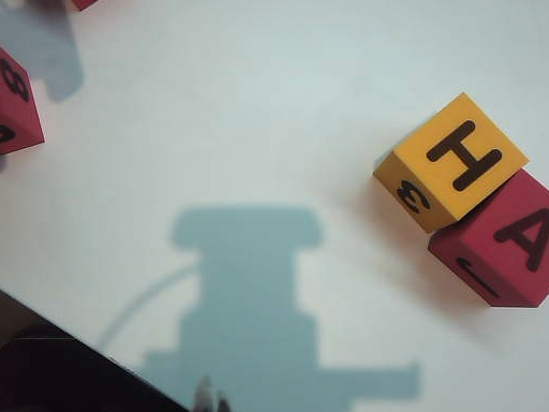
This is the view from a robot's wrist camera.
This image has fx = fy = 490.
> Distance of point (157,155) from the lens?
308 millimeters.
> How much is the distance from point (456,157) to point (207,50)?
170 millimeters.
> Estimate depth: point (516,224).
252 millimeters.
